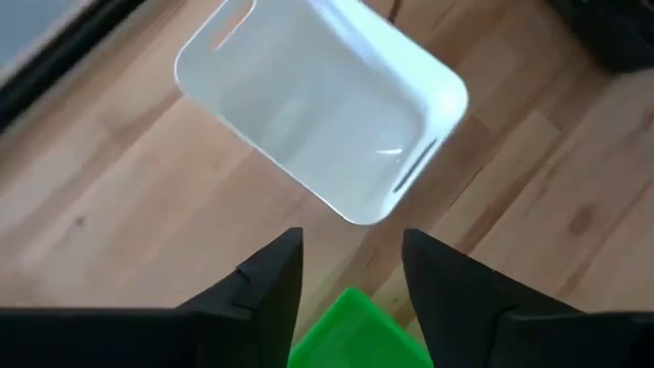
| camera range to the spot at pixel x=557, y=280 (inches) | 12.8 |
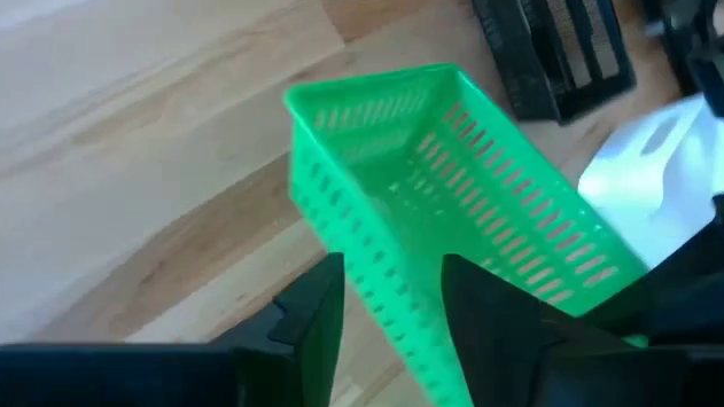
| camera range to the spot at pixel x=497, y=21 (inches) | 12.3 |
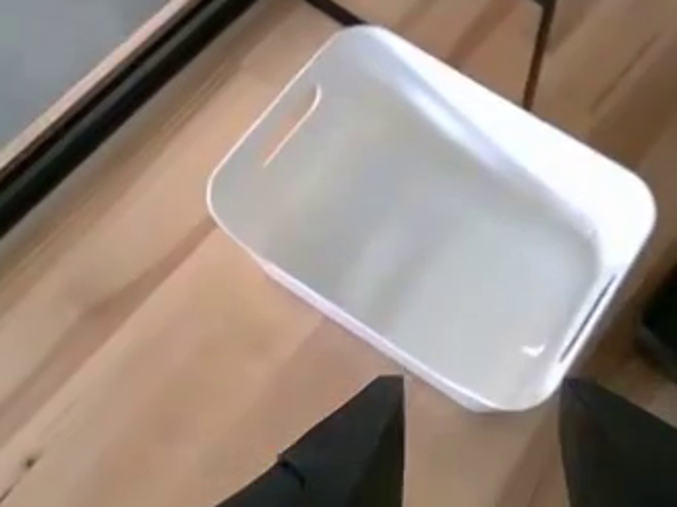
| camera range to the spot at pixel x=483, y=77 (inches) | 17.6 |
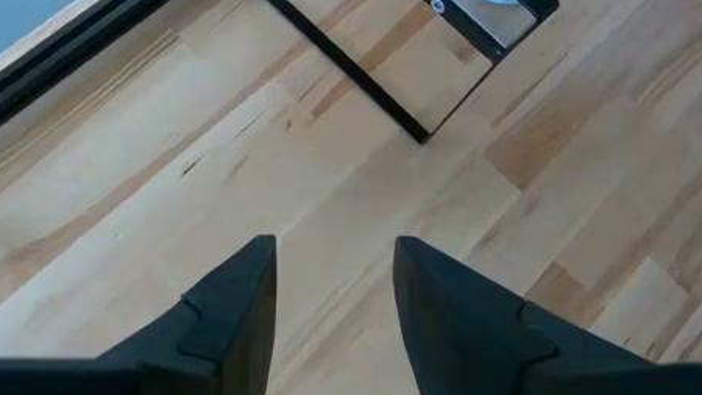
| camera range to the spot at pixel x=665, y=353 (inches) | 13.9 |
